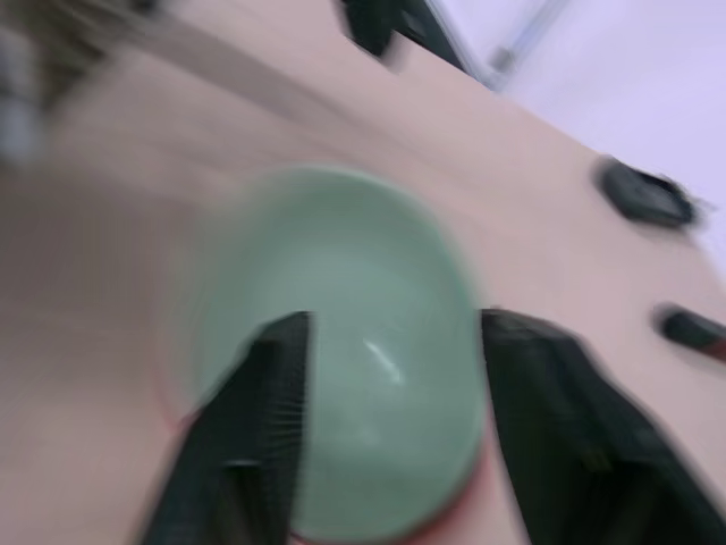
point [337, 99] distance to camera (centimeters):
39.8
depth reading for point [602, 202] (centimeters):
58.4
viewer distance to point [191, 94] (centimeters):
31.2
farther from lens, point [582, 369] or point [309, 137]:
point [309, 137]
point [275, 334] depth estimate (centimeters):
8.2
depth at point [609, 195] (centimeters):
59.2
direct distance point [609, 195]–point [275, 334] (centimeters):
63.0
